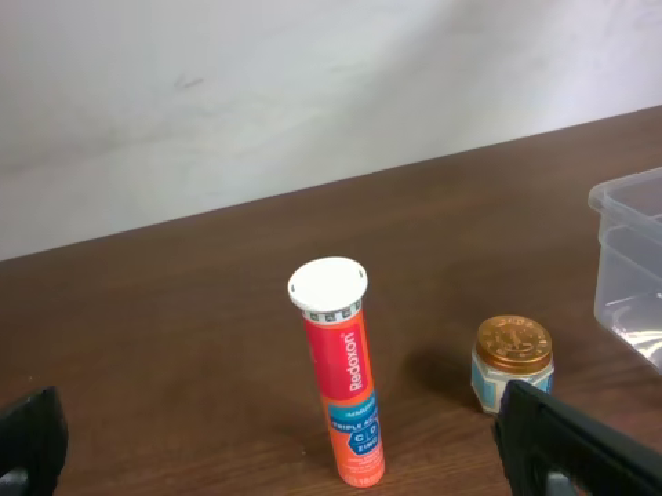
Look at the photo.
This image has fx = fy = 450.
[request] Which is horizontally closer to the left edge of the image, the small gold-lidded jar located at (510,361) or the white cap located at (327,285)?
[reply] The white cap.
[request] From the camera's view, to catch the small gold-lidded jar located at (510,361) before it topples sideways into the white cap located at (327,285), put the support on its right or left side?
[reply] Left.
